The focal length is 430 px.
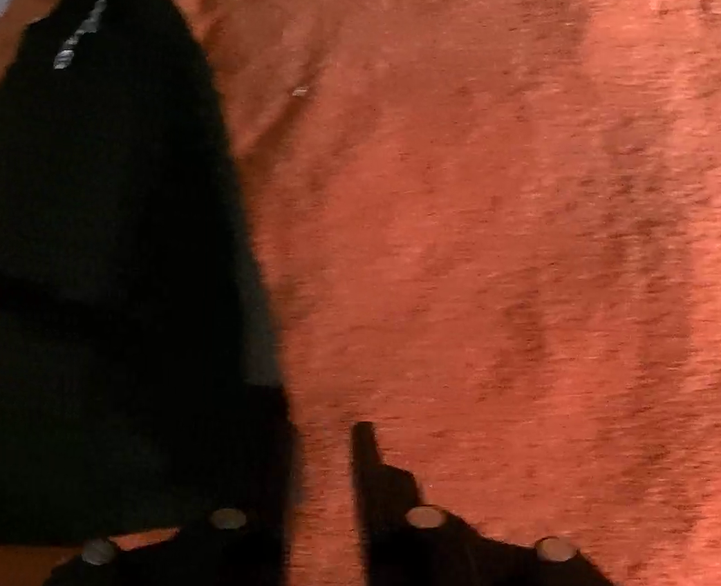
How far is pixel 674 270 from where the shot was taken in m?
0.09

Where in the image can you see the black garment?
(92, 273)

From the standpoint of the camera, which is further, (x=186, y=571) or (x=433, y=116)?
(x=433, y=116)

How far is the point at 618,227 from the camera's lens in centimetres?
9.3

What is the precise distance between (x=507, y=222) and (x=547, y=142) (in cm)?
2.6

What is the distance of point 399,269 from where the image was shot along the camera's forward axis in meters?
0.12

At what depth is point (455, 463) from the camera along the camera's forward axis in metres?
0.10

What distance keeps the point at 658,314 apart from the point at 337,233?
0.09 meters

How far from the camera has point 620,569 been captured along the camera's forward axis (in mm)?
77

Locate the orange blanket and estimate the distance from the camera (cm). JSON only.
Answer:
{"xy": [535, 204], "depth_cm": 10.4}

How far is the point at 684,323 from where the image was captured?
8.2 cm

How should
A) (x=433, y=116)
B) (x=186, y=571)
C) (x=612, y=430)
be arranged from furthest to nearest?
(x=433, y=116)
(x=612, y=430)
(x=186, y=571)

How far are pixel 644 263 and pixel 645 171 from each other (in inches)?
0.98

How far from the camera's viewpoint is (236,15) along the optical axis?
0.17m

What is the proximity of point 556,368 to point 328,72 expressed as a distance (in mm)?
122

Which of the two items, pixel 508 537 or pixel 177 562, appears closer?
pixel 177 562

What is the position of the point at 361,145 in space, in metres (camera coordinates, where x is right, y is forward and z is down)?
(0.001, 0.128, -0.046)

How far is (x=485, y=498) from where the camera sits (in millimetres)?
98

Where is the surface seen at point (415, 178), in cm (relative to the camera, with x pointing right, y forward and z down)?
(1.6, 11.9, -3.3)
